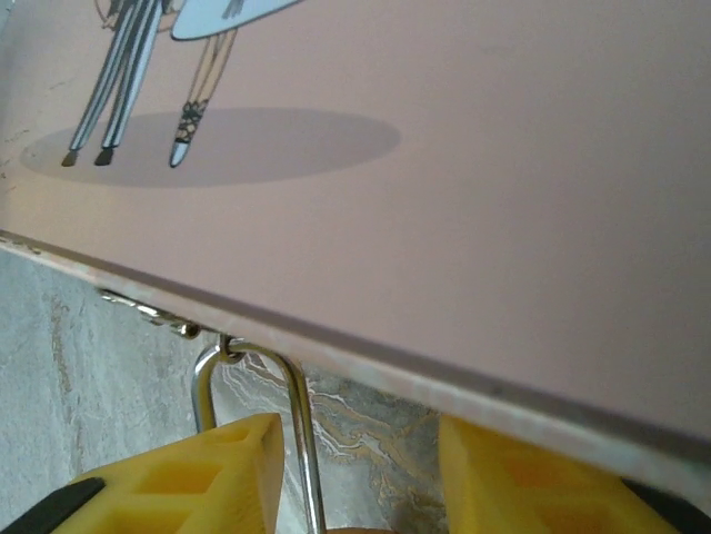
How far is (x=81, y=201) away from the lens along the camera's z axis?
0.074m

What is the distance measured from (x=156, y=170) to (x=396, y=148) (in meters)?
0.040

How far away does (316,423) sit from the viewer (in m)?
0.138

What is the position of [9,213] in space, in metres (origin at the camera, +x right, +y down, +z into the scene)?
(-0.076, -0.012, 0.094)

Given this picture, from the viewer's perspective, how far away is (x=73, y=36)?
101 millimetres

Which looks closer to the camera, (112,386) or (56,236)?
(56,236)

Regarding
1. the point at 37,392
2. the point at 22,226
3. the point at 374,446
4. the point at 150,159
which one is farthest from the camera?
the point at 37,392

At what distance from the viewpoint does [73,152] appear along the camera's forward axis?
3.25 inches

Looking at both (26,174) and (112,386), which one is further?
(112,386)

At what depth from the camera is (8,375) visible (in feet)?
0.886

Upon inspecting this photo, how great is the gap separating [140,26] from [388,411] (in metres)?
0.110

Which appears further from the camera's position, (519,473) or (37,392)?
(37,392)

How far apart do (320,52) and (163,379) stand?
0.173 m

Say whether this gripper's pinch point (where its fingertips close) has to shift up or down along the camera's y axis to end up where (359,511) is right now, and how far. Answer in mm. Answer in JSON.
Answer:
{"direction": "down", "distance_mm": 34}

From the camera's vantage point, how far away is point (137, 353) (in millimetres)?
201

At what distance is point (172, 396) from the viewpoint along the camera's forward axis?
0.180 m

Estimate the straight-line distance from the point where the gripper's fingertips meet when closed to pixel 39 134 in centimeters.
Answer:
9.8

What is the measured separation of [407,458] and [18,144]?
0.127 metres

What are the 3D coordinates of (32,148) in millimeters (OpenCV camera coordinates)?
(-73, -27, 97)

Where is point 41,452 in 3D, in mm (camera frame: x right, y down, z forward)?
(-165, 97, 225)

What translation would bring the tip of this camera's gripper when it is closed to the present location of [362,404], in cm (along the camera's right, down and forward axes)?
(0.1, 0.6, 3.8)

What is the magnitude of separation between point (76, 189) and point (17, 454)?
242 millimetres

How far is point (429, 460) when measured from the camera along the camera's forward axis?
0.116 metres

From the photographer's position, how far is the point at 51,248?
7.7cm

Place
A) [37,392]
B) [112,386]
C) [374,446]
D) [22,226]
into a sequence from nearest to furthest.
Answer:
[22,226], [374,446], [112,386], [37,392]

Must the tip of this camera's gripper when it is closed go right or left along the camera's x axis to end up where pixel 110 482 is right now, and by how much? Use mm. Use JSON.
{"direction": "left", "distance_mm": 38}

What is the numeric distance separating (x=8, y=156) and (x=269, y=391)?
10.1 centimetres
